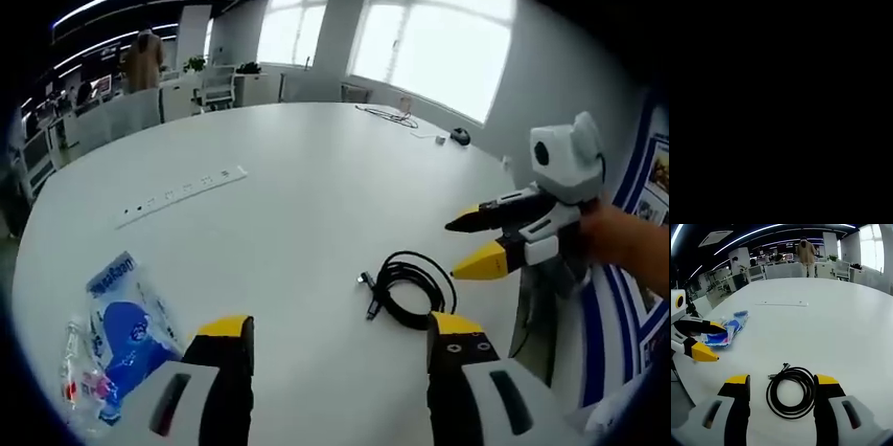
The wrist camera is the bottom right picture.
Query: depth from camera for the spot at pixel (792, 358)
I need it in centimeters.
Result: 26.3
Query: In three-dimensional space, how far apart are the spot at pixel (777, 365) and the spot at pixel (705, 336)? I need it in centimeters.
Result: 33.5
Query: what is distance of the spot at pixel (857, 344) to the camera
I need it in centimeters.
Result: 24.6
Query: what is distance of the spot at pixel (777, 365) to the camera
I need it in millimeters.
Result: 252
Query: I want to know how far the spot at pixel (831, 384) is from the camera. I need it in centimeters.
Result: 7.0
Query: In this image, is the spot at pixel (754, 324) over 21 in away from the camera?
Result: Nope.
